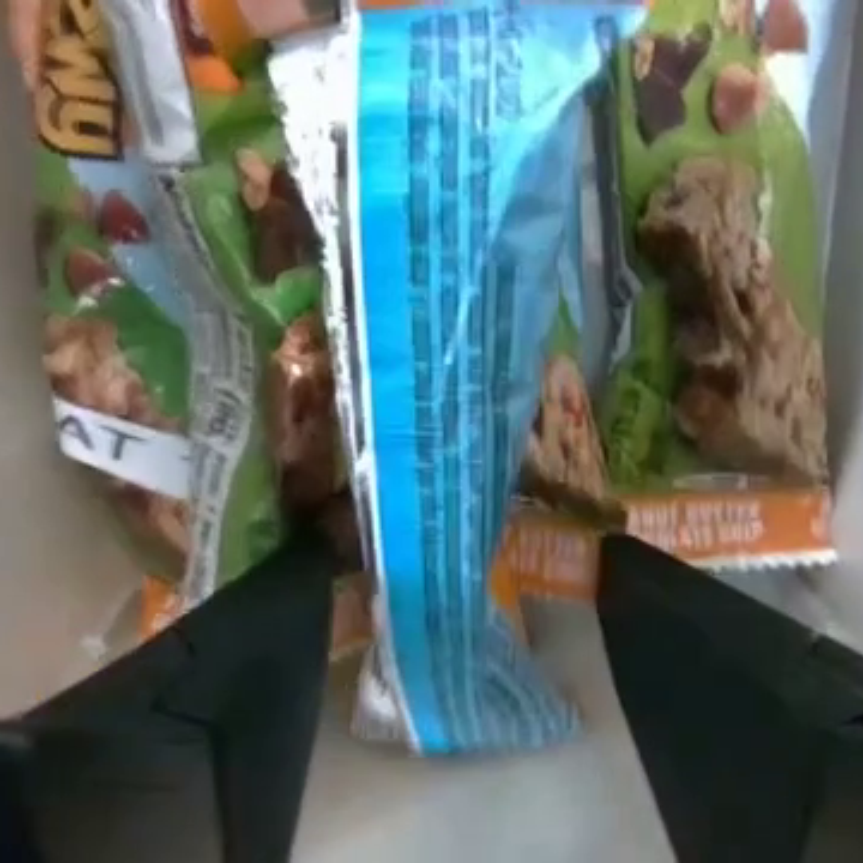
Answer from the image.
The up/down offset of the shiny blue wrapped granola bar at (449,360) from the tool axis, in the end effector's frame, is 1.3 in up.
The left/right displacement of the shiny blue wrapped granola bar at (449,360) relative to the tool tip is 0.2 in to the left.
